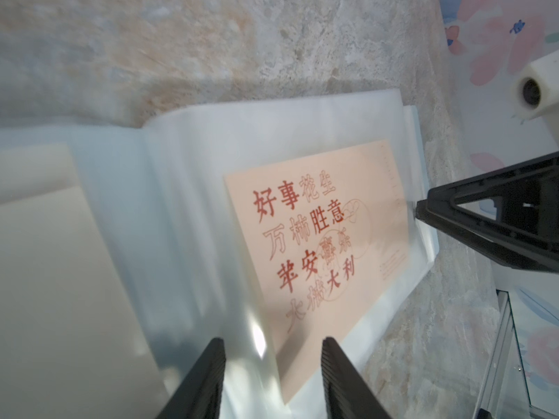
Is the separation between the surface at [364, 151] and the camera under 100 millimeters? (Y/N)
N
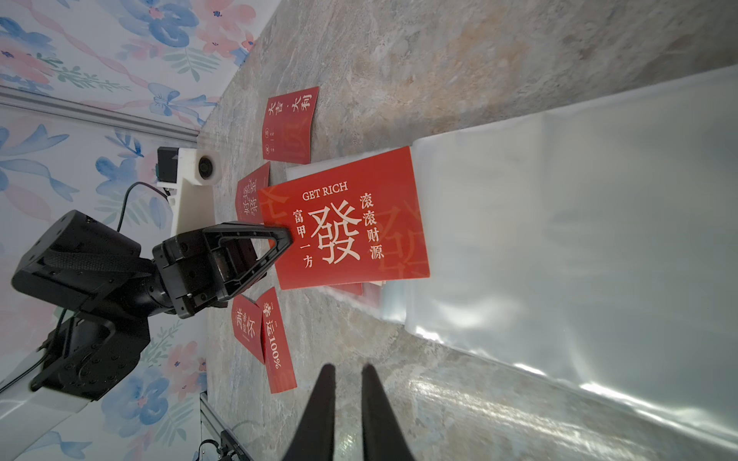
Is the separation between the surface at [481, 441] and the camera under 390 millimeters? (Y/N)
Y
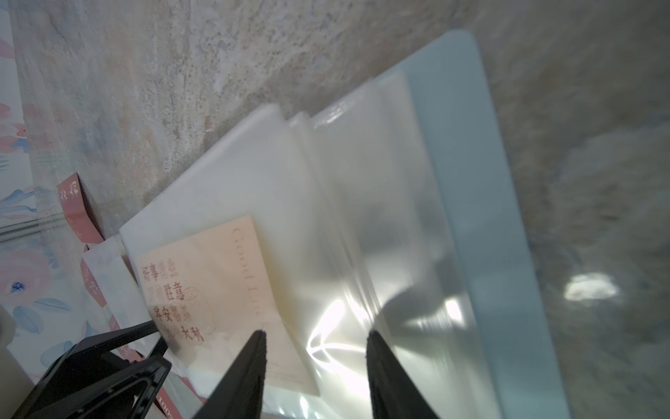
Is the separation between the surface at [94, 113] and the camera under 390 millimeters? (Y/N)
Y
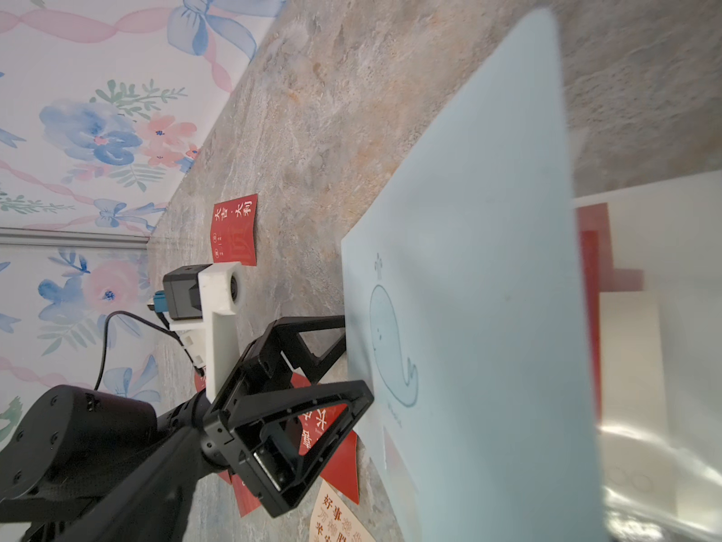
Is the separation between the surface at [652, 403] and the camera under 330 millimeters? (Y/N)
Y
